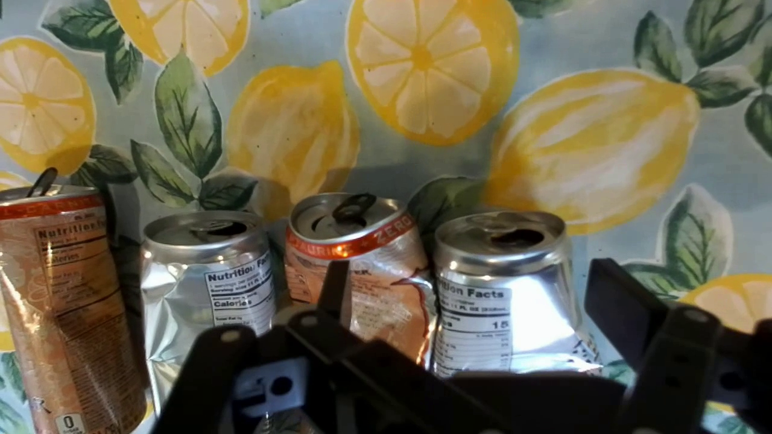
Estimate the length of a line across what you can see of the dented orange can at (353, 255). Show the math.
True size ≈ 7.0 cm
Edge pixels: (289, 224), (435, 296)
Size in the image = √((435 − 289)² + (296 − 224)²) = 163 px
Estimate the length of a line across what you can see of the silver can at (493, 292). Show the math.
True size ≈ 5.5 cm
Edge pixels: (438, 294), (573, 290)
Size in the image = √((573 − 438)² + (294 − 290)²) = 135 px
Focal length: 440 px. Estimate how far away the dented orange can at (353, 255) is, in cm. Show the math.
Depth = focal length × true size ÷ size in the image = 440 × 7.0 ÷ 163 = 18.9 cm
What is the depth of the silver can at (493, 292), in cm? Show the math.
Depth = focal length × true size ÷ size in the image = 440 × 5.5 ÷ 135 = 17.9 cm
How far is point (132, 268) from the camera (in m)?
0.275
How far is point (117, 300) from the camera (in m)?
0.259
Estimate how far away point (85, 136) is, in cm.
25.2
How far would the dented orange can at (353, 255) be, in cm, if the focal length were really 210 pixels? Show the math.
Depth = focal length × true size ÷ size in the image = 210 × 7.0 ÷ 163 = 9.0 cm
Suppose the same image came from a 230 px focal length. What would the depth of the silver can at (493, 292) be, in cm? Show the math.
Depth = focal length × true size ÷ size in the image = 230 × 5.5 ÷ 135 = 9.4 cm
